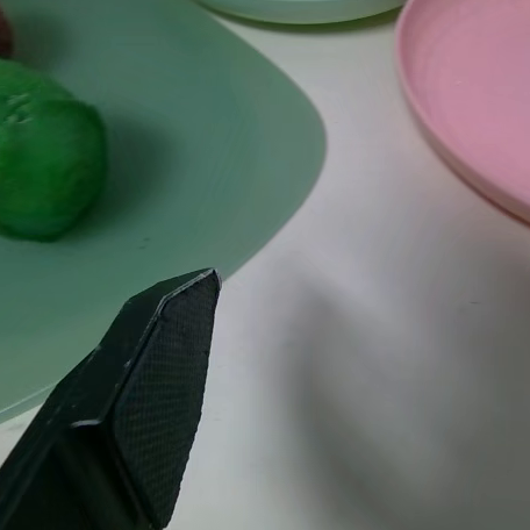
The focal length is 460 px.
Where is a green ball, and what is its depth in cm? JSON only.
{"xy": [37, 157], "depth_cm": 13.0}
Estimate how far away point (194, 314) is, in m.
0.085
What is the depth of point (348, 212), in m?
0.181
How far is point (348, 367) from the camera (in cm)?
14.7
